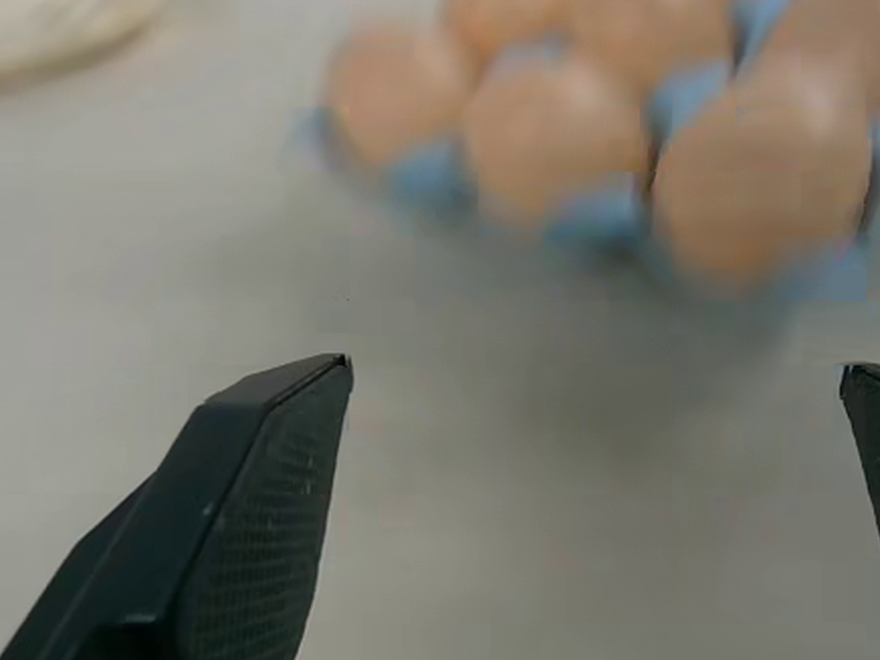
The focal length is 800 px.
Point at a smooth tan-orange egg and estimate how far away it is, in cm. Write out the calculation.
Location: (554, 132)
Edges: (469, 168), (636, 103)
Apparent size = √((636 − 469)² + (168 − 103)²) = 179 px
Actual size ≈ 3.7 cm
Distance from the camera = focal length × actual size ÷ apparent size = 800 × 3.7 ÷ 179 = 16.5 cm
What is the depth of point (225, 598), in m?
0.06
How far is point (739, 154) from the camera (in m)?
0.14
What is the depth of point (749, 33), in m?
0.19
